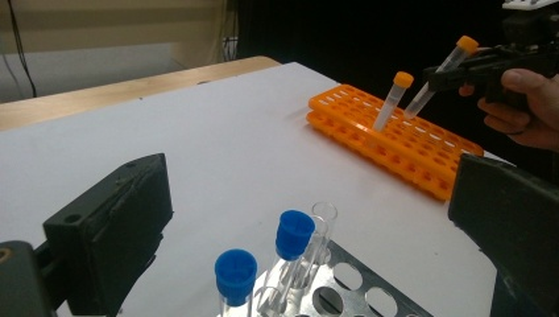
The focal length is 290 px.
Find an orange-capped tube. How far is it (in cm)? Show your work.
Location: (402, 78)
Endpoints: (378, 130), (406, 73)
Size in pixels = √((406 - 378)² + (130 - 73)²) = 64 px
Real size ≈ 8.0 cm
Distance = focal length · real size / size in pixels = 290 · 8.0 / 64 = 36.2 cm
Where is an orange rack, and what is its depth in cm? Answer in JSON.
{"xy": [415, 148], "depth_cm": 37.9}
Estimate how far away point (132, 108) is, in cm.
41.1
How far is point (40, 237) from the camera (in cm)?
23.6
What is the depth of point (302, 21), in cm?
139.2
